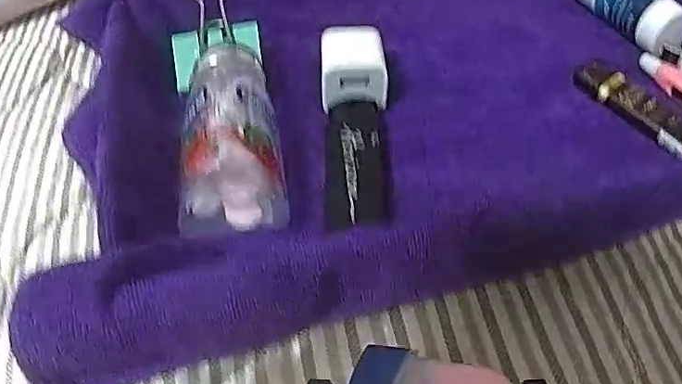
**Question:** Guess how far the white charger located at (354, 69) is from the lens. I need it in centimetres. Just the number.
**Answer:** 22.6

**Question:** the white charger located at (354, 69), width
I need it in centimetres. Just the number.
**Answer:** 2.7

